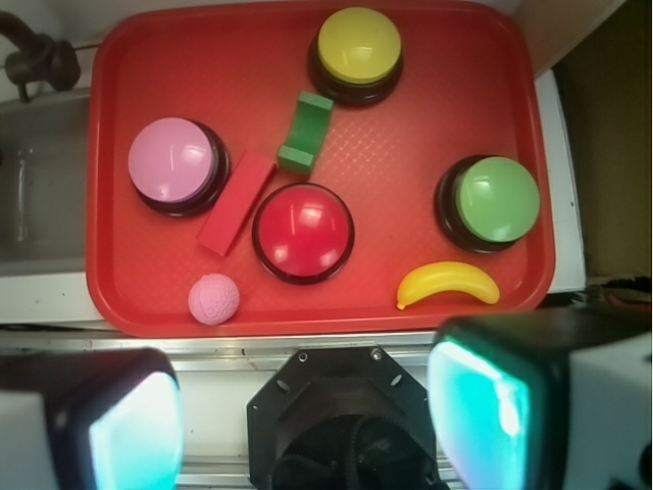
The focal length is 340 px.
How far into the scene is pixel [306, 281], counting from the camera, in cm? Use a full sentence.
The range from the camera to pixel [306, 281] is 28.1 centimetres.

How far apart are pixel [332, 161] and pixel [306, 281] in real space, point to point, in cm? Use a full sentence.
distance from pixel [332, 161] to pixel [306, 281] is roughly 11.0 centimetres

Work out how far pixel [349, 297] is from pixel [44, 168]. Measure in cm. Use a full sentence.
Pixel [349, 297] and pixel [44, 168] sit about 32.4 centimetres from each other.

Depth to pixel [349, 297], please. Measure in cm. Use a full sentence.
The distance from the camera to pixel [349, 297] is 29.5 centimetres.

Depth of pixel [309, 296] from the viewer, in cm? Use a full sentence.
The camera's distance to pixel [309, 296] comes out to 29.5 centimetres.

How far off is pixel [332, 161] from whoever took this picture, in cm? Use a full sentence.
The depth at pixel [332, 161] is 30.4 centimetres.

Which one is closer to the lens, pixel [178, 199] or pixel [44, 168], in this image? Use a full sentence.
In this photo, of pixel [178, 199] and pixel [44, 168], the one closer to the camera is pixel [178, 199].

